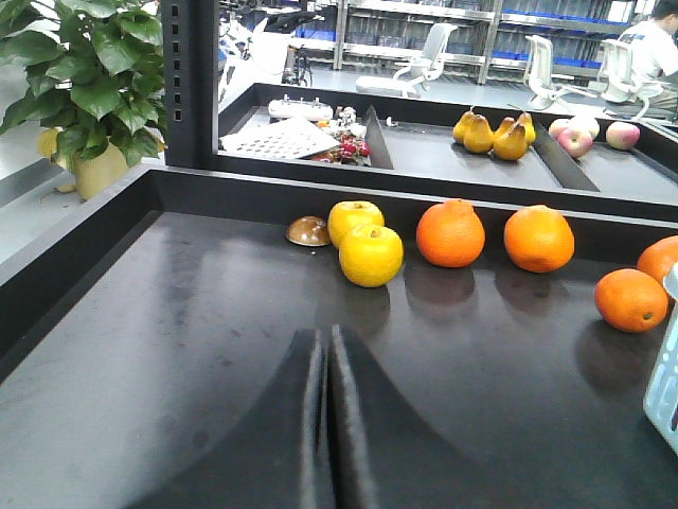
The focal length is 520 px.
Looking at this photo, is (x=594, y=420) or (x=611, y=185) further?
(x=611, y=185)

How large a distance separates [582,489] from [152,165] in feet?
2.245

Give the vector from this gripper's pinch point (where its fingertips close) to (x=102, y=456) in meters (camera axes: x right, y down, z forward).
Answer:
(-0.173, 0.144, 0.297)

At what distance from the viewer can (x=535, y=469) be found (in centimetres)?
45.1

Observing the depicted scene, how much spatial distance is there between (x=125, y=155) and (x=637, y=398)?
6.383 feet

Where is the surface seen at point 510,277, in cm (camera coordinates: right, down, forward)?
(26.5, 6.4, 75.9)

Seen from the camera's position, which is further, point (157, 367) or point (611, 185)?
point (611, 185)

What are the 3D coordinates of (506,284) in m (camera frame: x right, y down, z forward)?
(0.253, 0.072, 0.737)

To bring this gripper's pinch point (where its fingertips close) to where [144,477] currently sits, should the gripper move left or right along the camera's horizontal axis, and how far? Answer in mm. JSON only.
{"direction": "left", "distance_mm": 135}

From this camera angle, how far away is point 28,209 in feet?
7.823

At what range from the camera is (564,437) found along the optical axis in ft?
1.598

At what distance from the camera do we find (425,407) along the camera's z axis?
50.2 centimetres

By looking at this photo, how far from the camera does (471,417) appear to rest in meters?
0.498

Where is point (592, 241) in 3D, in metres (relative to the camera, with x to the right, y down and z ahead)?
(0.412, 0.013, 0.820)

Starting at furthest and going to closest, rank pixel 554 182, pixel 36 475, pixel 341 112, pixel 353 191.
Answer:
pixel 341 112, pixel 554 182, pixel 353 191, pixel 36 475

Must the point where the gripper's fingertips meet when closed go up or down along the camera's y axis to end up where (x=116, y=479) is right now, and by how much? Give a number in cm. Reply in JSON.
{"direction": "down", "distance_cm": 15.4}

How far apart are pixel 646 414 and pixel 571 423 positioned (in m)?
0.086

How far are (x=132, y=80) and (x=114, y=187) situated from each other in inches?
57.58

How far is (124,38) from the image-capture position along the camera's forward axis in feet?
6.089

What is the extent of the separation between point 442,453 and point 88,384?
0.485 metres

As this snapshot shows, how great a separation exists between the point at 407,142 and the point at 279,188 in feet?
2.038

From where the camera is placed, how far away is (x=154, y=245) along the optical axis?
0.734 metres

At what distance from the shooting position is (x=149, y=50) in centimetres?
200.0

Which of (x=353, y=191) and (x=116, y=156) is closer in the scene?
(x=353, y=191)

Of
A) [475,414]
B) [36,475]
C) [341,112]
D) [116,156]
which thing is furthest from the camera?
[116,156]

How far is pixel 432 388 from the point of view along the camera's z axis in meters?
0.528

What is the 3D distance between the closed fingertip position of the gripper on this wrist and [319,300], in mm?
535
